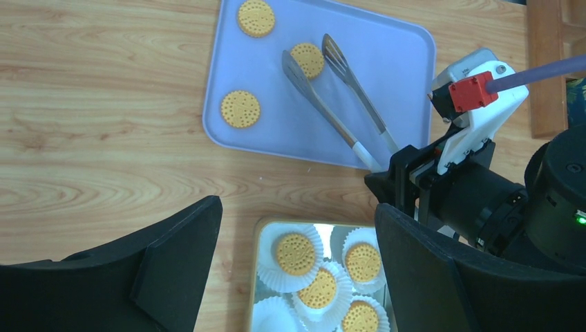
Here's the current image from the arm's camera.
Next: the lilac tray or the white paper liner @ (283, 283), which is closer to the camera?
the white paper liner
How wide do my fingers need to spread to hold the cookie @ (306, 52)? Report lengths in centimetres.
5cm
How much is the width of the white paper liner @ (283, 283)? Report lengths in centimetres.
8cm
How far is the cookie @ (306, 52) from me, looking through this camera? Report lengths in centimetres.
40cm
